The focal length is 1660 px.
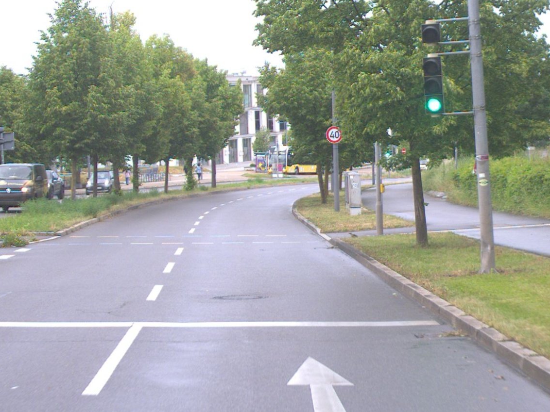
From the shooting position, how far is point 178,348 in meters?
14.0

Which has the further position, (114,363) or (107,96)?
(107,96)

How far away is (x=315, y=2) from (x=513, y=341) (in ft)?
55.7

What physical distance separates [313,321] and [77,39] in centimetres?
4462

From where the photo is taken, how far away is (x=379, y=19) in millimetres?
29978

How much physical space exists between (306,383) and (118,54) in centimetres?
4907

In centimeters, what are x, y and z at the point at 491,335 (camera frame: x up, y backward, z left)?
(-117, -1503, -196)

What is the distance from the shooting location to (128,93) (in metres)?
60.1

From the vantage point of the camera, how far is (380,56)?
1146 inches

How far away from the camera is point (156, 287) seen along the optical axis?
20996 millimetres

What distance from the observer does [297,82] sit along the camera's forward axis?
219ft

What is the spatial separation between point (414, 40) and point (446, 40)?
85cm

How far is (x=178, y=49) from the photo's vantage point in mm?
77893

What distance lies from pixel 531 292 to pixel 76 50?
43.5 metres

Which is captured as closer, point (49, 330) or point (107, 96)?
point (49, 330)

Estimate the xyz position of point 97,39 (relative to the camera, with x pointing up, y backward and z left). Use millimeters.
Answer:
(5957, -59810, 6366)

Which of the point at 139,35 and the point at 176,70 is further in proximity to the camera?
the point at 176,70

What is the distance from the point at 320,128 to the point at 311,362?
179 ft

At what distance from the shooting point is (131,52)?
224 feet

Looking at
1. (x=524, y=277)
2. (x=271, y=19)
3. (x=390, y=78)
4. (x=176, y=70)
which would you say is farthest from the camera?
(x=176, y=70)

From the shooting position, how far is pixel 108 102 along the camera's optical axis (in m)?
59.0

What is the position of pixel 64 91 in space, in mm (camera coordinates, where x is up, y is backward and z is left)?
(4082, -59745, 7537)

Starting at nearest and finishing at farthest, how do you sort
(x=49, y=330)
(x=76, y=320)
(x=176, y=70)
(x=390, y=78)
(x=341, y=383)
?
(x=341, y=383) → (x=49, y=330) → (x=76, y=320) → (x=390, y=78) → (x=176, y=70)
